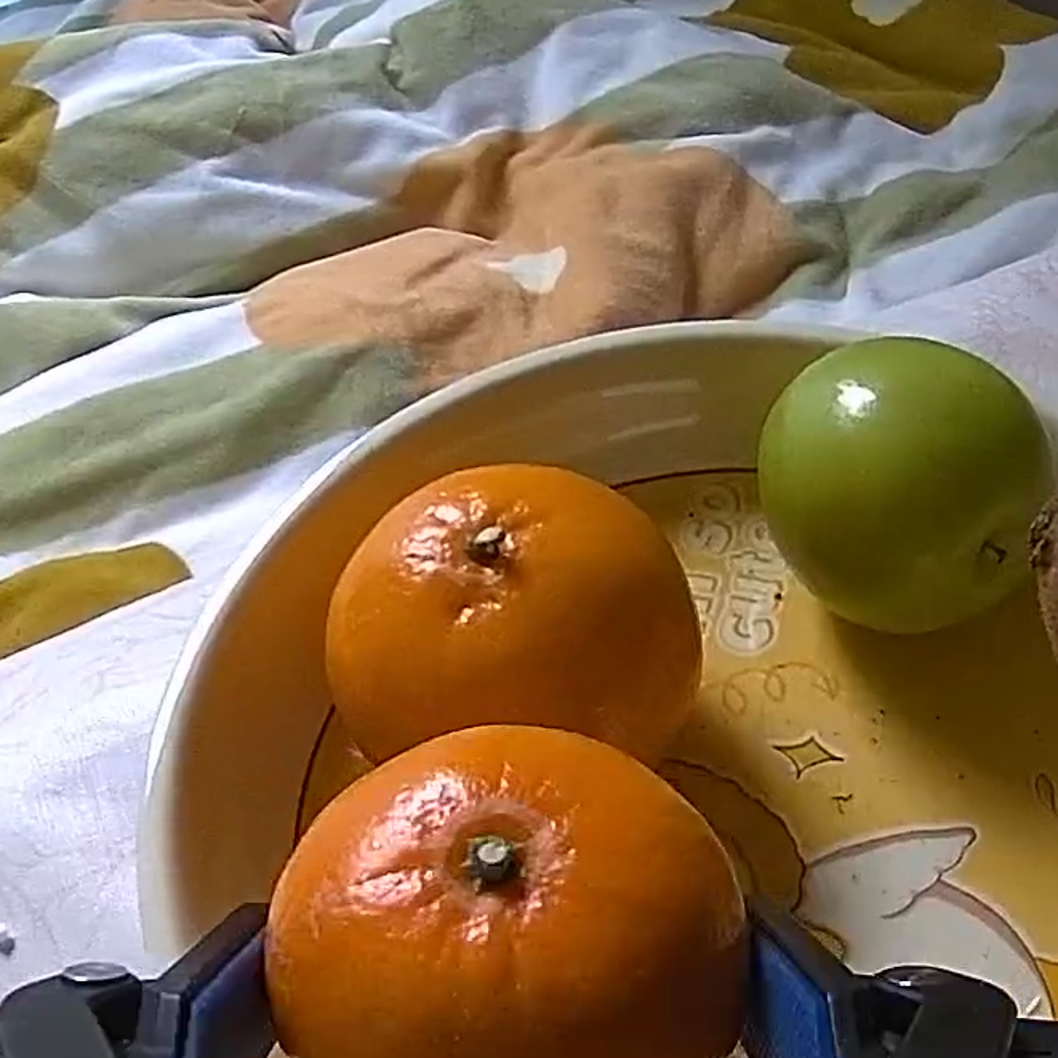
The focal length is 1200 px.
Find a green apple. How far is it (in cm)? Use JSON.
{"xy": [905, 460], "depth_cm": 19.4}
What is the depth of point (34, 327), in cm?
62.2
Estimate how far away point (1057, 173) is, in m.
0.582
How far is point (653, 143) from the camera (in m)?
0.635
